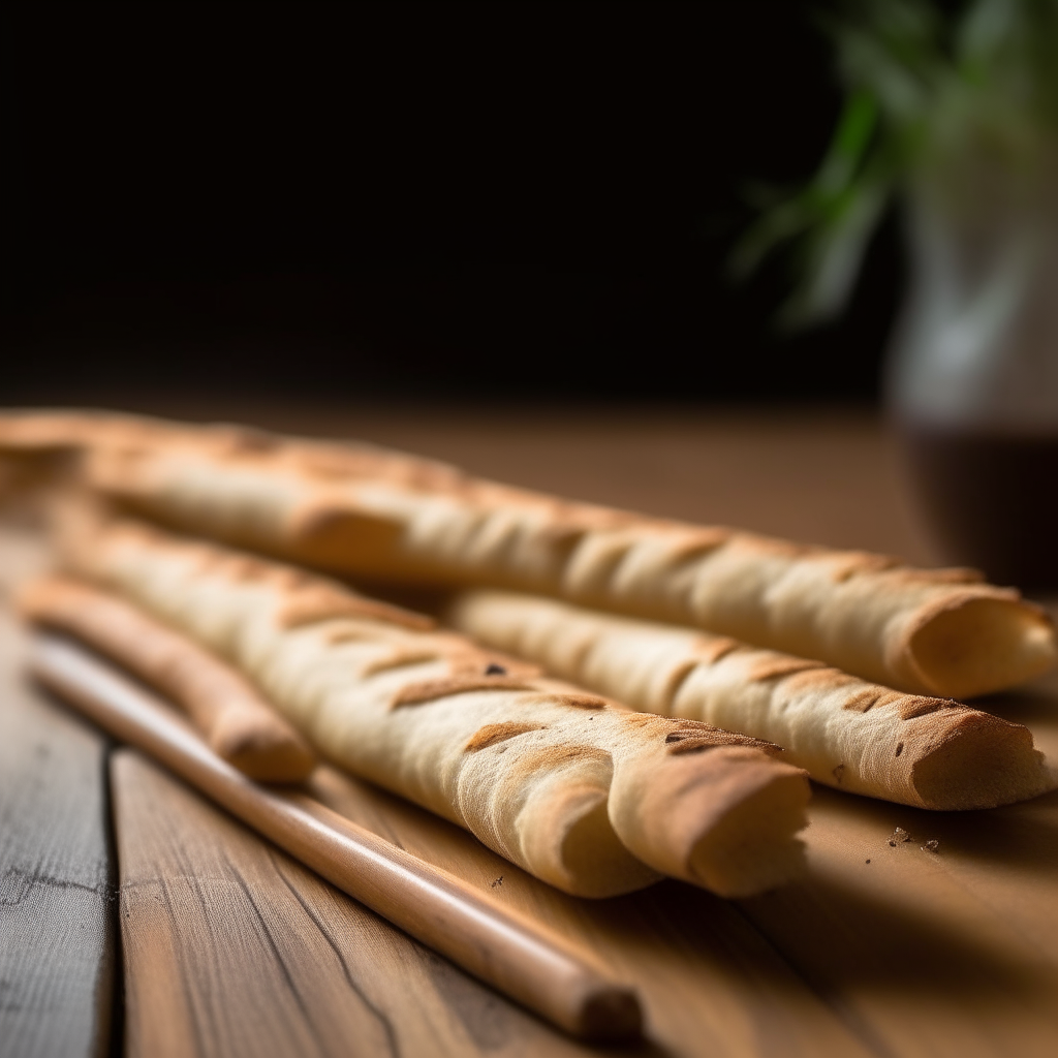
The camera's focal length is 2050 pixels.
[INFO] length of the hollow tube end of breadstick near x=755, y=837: 0.023 metres
